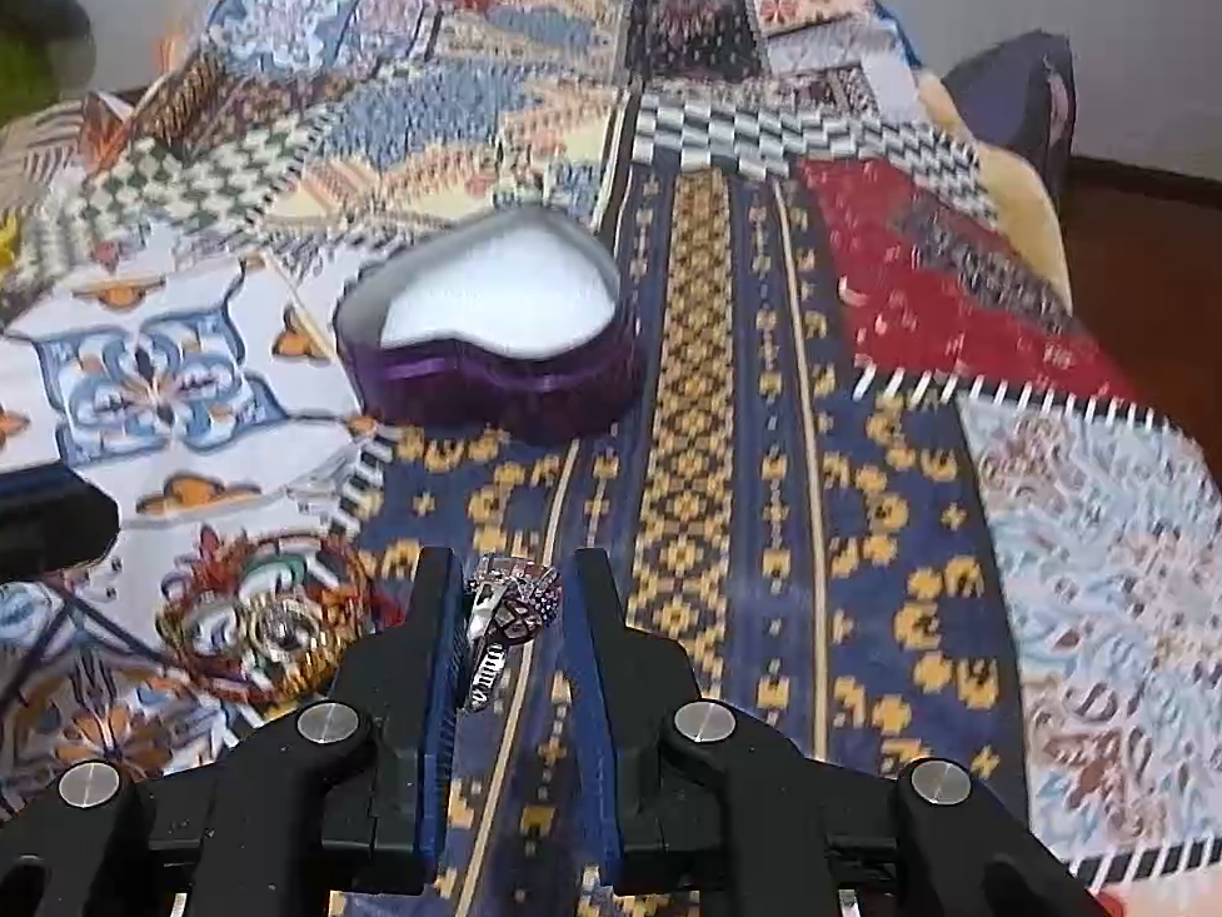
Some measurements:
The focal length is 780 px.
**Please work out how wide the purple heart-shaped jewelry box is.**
Best guess: 3.7 inches.

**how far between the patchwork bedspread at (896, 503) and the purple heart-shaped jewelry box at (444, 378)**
I get 5.6 inches.

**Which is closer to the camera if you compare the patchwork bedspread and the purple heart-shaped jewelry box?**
the patchwork bedspread

